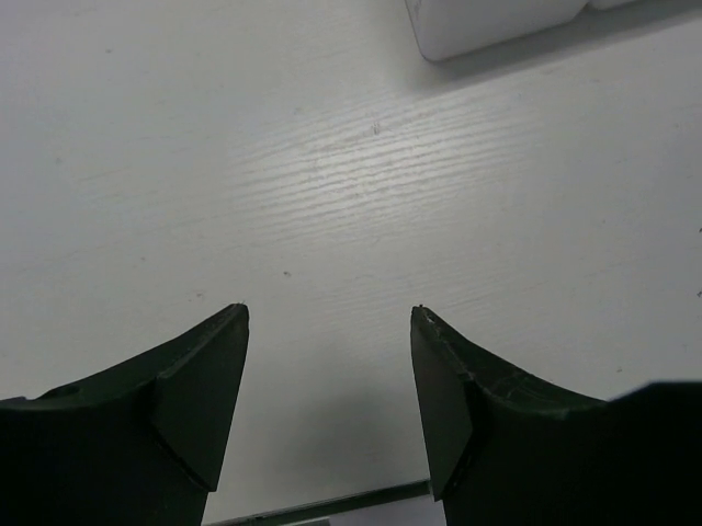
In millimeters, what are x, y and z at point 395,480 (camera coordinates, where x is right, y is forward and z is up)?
(30, 246, -123)

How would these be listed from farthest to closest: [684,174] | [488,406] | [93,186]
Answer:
[93,186] > [684,174] > [488,406]

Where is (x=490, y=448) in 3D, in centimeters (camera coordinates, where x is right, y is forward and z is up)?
(2.3, 6.7, -2.8)

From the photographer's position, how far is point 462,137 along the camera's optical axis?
246 mm

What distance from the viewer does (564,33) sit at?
9.54 inches

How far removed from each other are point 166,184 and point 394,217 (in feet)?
0.455

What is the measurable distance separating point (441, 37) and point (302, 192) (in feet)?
0.365

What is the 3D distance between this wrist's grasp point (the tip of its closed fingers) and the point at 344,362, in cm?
10.7

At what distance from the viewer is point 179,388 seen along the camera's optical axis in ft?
0.295

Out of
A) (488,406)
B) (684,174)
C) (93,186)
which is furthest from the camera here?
(93,186)

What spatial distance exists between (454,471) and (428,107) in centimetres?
21.0

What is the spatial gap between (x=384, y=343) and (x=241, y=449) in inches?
4.16

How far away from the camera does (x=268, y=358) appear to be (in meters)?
0.253

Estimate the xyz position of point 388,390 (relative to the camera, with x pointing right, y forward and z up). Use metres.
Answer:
(0.026, 0.247, -0.071)

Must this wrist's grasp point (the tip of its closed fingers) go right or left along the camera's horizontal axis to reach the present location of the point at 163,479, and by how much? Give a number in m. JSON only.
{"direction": "left", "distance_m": 0.029}

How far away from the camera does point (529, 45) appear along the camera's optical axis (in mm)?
244

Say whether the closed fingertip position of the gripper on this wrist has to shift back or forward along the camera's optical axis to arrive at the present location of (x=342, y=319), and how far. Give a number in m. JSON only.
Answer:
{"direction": "forward", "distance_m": 0.100}

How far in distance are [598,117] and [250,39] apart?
0.207 meters

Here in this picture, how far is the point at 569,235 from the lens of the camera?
9.46 inches

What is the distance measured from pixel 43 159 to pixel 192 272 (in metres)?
0.121

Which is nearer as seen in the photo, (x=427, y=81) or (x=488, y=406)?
(x=488, y=406)

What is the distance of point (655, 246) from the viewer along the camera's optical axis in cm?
23.6

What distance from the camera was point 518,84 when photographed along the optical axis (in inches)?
9.60

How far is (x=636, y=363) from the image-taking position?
0.236 meters

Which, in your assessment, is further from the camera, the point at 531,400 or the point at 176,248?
the point at 176,248

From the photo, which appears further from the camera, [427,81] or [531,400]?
[427,81]

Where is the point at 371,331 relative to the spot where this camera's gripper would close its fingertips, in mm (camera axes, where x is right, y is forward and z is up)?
(22, 99, -20)
